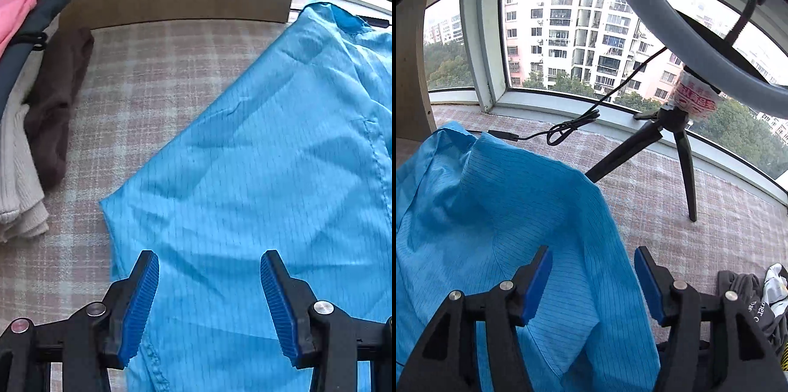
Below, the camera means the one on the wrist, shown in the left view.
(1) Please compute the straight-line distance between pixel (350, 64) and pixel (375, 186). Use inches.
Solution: The real-world distance between pixel (350, 64) and pixel (375, 186) is approximately 6.7 in.
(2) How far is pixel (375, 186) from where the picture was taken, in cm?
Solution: Pixel (375, 186) is at a depth of 25.1 cm.
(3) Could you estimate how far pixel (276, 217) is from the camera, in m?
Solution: From the viewpoint of this photo, pixel (276, 217) is 0.243 m away.
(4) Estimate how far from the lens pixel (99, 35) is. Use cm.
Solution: Measured from the camera, pixel (99, 35) is 33.1 cm away.
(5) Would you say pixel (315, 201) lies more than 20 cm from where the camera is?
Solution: yes
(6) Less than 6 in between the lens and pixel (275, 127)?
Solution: no
